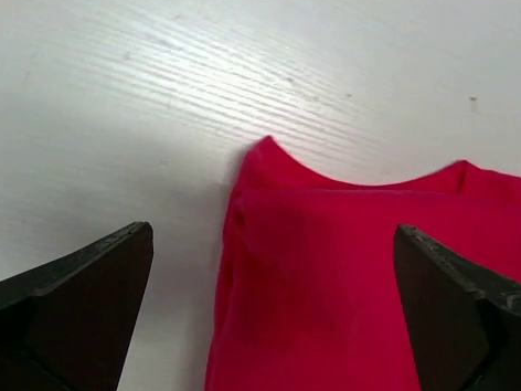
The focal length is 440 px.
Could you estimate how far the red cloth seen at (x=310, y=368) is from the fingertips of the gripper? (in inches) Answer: roughly 5.7 in
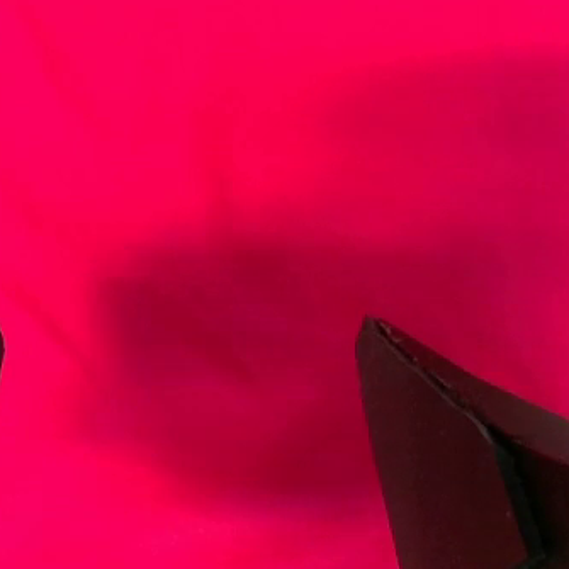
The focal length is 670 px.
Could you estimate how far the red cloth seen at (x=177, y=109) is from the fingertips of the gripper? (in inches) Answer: roughly 2.5 in
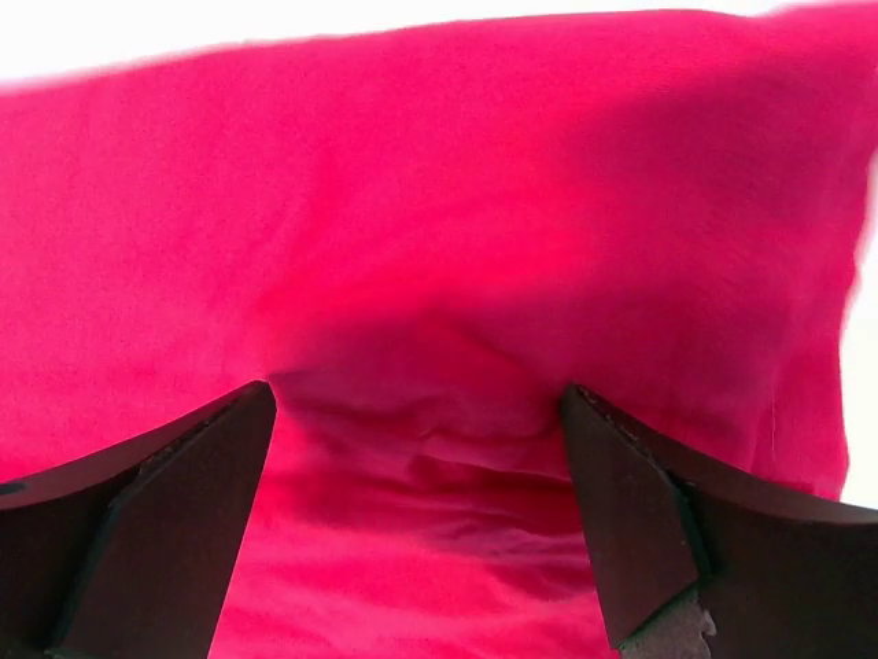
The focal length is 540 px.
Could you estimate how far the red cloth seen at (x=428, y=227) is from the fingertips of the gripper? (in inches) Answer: roughly 1.9 in
